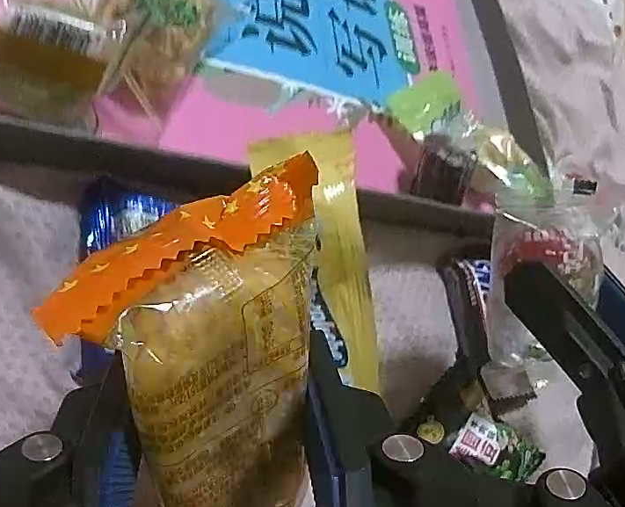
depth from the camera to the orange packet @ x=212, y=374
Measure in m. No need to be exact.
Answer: 0.08
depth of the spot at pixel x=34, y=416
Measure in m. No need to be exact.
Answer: 0.14
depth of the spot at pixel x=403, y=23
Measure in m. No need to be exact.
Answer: 0.29
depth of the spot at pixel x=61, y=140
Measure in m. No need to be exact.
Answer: 0.13
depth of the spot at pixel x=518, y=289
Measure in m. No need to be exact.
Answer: 0.16
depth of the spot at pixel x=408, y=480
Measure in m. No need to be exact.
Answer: 0.08
